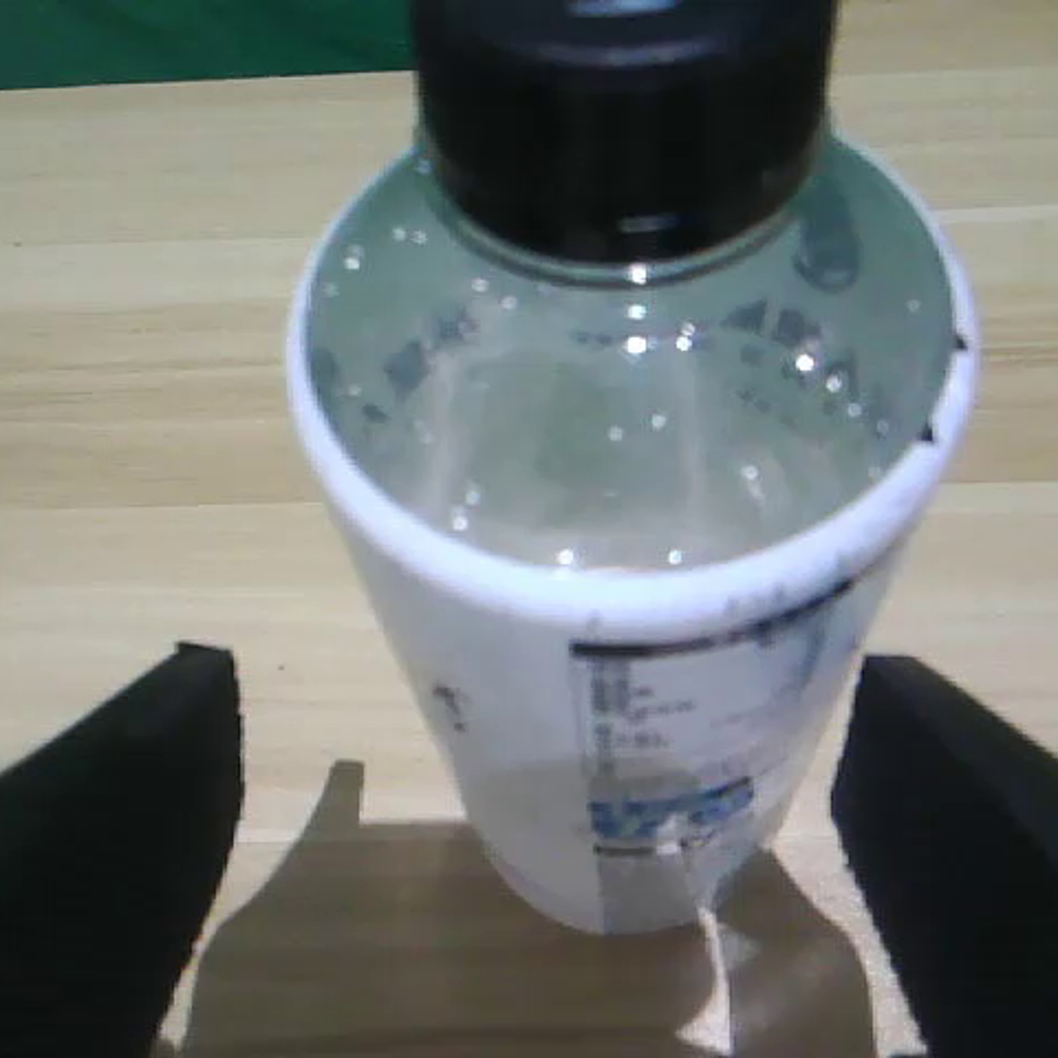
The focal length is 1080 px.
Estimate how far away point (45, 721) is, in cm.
24.6
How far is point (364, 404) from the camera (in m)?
0.093
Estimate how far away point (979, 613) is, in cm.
24.4
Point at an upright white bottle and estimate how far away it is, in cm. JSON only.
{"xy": [629, 508], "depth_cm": 8.5}
